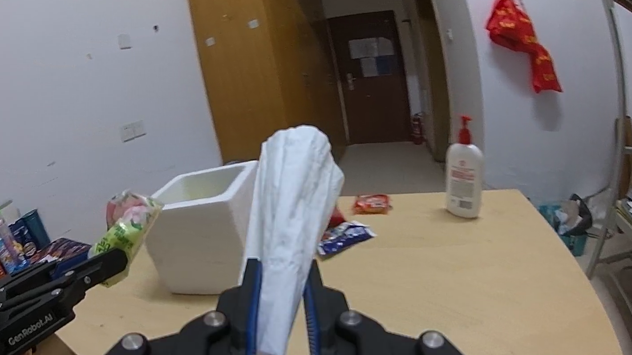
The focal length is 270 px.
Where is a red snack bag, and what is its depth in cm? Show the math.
Pixel: (365, 204)
Edges: (353, 204), (390, 204)
Size in the image = 390 − 353 = 37 px
Physical size ≈ 8.0 cm
Depth = focal length × physical size ÷ size in the image = 270 × 8.0 ÷ 37 = 58.4 cm
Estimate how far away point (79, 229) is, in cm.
97.8
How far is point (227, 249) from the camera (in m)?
0.366
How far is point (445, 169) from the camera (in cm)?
256.7
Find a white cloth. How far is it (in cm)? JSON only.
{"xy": [298, 180], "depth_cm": 12.0}
